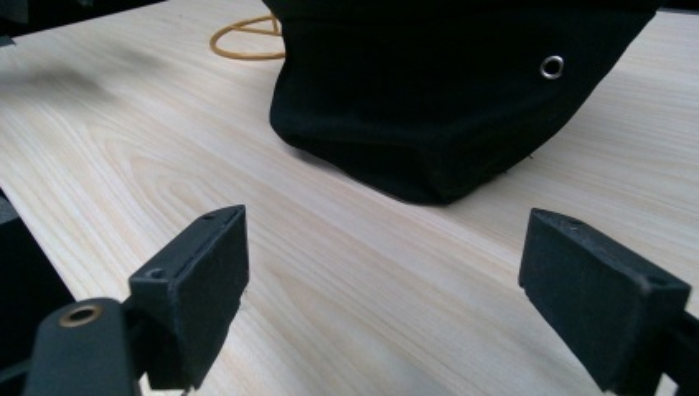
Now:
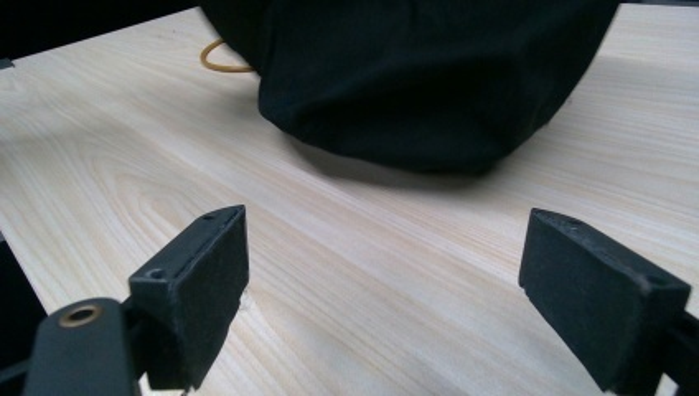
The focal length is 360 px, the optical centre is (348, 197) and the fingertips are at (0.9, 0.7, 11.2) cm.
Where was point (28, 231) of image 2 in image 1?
[45, 211]
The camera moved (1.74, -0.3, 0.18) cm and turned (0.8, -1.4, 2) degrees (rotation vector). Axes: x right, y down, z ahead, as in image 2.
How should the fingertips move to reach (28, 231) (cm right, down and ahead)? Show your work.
In image 1: (45, 211)
Lens distortion: small
With the camera's turn undone = (45, 211) rotated by (-0.8, 1.4, -2) degrees = (60, 226)
Shift in x = 60 - 28 = 32 px
Pixels from centre = 60 - 348 = -288 px
Depth = (focal length * move right - pixels from centre * move ahead) / shift = (360 * 1.74 - (-288) * 0.18) / 32 = (626.4 - (-51.84)) / 32 = 678.24 / 32 = 21.2 cm
Right of the camera: about -19.1 cm
Down from the camera: about 2.0 cm
From the fingertips = (right, down, depth) - fingertips = (-19.1, 2.0, 21.2) - (0.9, 0.7, 11.2) = (-20.0, 1.3, 10.0) cm
Would closing now pinch that exact spot? no
